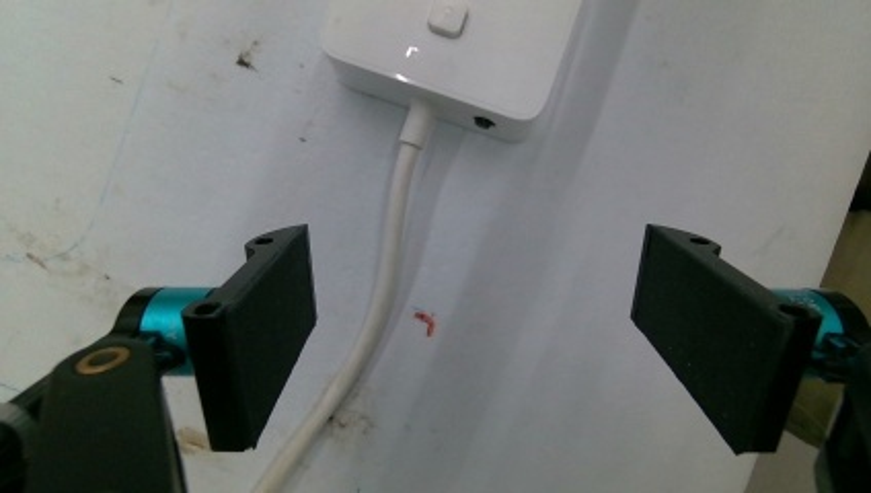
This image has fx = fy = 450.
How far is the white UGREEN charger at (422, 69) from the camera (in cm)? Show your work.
True size ~ 8.2 cm
Edges: (337, 69), (557, 69)
Size in the image = 557 - 337 = 220 px
Distance = focal length * true size / size in the image = 450 * 8.2 / 220 = 16.8 cm
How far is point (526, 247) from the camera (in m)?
0.186
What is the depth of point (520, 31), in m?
0.158
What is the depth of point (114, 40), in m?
0.195
